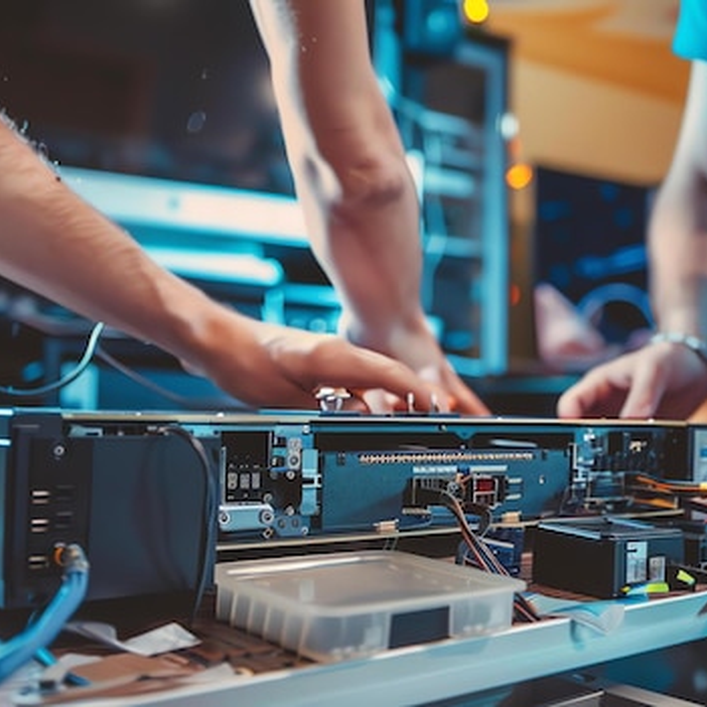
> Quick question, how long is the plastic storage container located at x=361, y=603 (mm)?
178 mm
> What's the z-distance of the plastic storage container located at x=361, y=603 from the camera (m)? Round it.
0.77 m
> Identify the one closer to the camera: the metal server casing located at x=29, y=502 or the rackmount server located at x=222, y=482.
the metal server casing
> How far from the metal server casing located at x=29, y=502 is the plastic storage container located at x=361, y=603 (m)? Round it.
0.20 m
